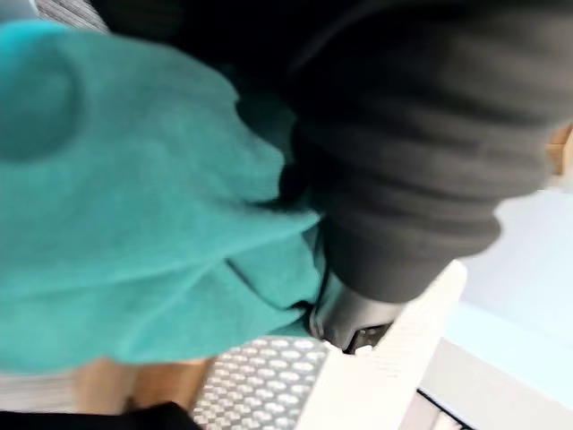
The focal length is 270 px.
1. How far does pixel (176, 254) lie from the point of view of this shot? Give it in inches. Digits only.
2.9
2. What is the distance between the camera and pixel (70, 178)? Give it in inches. Digits only.
2.7
3. From where this photo was taken, how far away is pixel (50, 225)? Give it in inches. Digits only.
2.6
